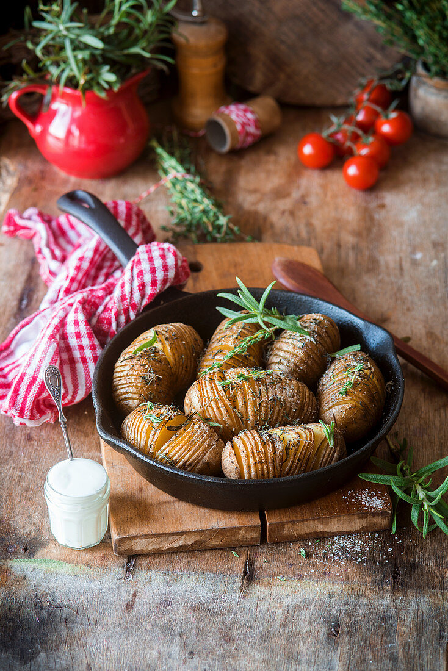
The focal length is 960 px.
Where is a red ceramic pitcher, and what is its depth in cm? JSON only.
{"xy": [88, 127], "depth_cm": 107.9}
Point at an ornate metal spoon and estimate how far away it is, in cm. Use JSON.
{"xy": [57, 398], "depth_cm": 75.3}
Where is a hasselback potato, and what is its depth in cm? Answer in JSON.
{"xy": [248, 400], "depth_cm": 73.3}
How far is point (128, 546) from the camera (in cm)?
74.4
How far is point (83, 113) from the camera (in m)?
1.07
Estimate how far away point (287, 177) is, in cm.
117.5
